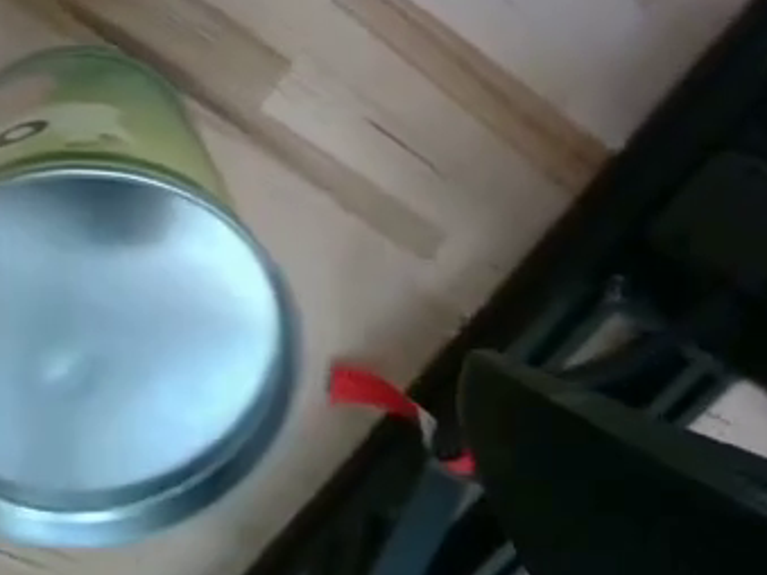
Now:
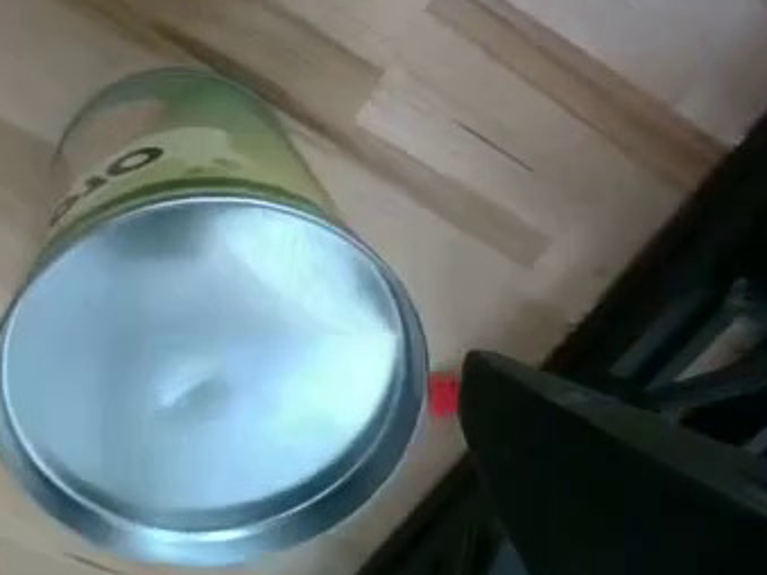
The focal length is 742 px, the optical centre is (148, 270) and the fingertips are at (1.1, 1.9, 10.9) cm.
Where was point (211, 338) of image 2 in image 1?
[98, 318]
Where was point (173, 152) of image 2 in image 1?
[57, 125]
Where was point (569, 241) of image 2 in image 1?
[465, 235]
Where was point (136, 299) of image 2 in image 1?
[20, 276]
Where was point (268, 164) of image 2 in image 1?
[157, 143]
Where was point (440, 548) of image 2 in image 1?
[337, 532]
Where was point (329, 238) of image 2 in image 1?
[209, 219]
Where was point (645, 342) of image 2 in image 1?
[532, 334]
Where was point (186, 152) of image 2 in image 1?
[70, 126]
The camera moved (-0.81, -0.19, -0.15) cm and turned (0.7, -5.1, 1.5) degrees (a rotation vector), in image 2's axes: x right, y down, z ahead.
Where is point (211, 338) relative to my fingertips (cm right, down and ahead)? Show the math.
Same point in image 1: (98, 318)
Lens distortion: small
With the camera's turn undone = (98, 318) rotated by (-0.7, 5.1, -1.5) degrees = (165, 327)
Shift in x = 165 - 211 = -46 px
Pixels from centre = 165 - 148 = 17 px
Depth = (focal length × move right - pixels from centre × move ahead) / shift = (742 × (-0.81) - 17 × (-0.15)) / (-46) = (-601.02 - (-2.55)) / (-46) = -598.47 / (-46) = 13.0 cm
Right of the camera = (x - centre x) × depth / focal length = (211 - 148) × 13.0 / 742 = 1.1 cm
Down from the camera = (y - centre y) × depth / focal length = (338 - 270) × 13.0 / 742 = 1.2 cm
Offset = (right, down, depth) - fingertips = (1.1, 1.2, 13.0) - (1.1, 1.9, 10.9) = (0.0, -0.7, 2.1) cm
Would closing now pinch that exact spot? no
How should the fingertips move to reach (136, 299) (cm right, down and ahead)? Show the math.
Same point in image 1: (20, 276)
Lens distortion: small
With the camera's turn undone = (20, 276) rotated by (-0.7, 5.1, -1.5) degrees = (87, 287)
Shift in x = 87 - 136 = -49 px
Pixels from centre = 87 - 148 = -61 px
Depth = (focal length × move right - pixels from centre × move ahead) / shift = (742 × (-0.81) - (-61) × (-0.15)) / (-49) = (-601.02 - 9.15) / (-49) = -610.17 / (-49) = 12.5 cm
Right of the camera = (x - centre x) × depth / focal length = (136 - 148) × 12.5 / 742 = -0.2 cm
Down from the camera = (y - centre y) × depth / focal length = (299 - 270) × 12.5 / 742 = 0.5 cm
Offset = (right, down, depth) - fingertips = (-0.2, 0.5, 12.5) - (1.1, 1.9, 10.9) = (-1.3, -1.4, 1.6) cm
Would closing now pinch that exact spot? no
